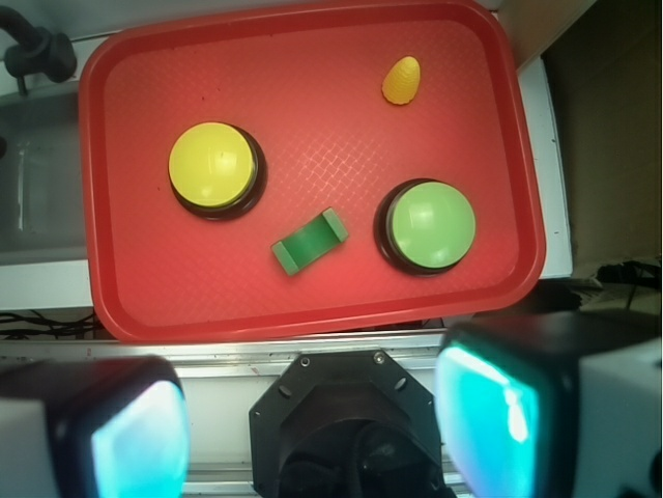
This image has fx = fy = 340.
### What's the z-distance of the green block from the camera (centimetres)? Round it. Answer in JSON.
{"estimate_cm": 30}

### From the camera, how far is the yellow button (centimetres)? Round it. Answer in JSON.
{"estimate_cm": 28}

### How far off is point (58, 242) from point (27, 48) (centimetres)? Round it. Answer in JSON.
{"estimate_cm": 19}

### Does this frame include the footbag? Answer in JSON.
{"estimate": false}

